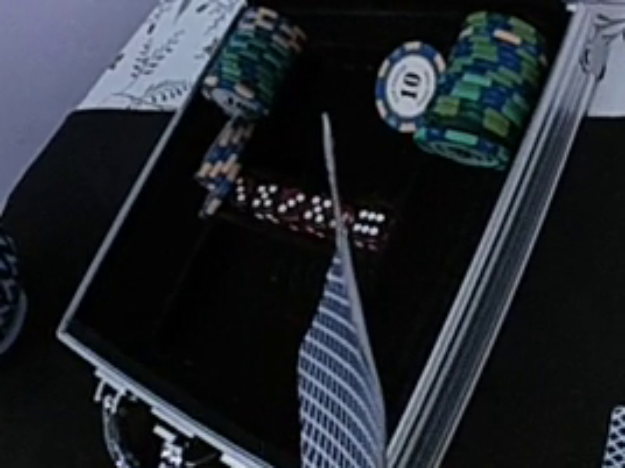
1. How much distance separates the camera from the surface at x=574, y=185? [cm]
Maybe 28.2 centimetres.
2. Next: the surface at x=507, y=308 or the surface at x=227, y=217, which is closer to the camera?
The surface at x=507, y=308 is in front.
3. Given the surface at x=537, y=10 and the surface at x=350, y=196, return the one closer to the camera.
Looks like the surface at x=537, y=10.
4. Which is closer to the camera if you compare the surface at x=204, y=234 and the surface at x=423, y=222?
The surface at x=423, y=222, by the look of it.
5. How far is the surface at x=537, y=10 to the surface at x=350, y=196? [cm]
Looks like 10.9 centimetres.
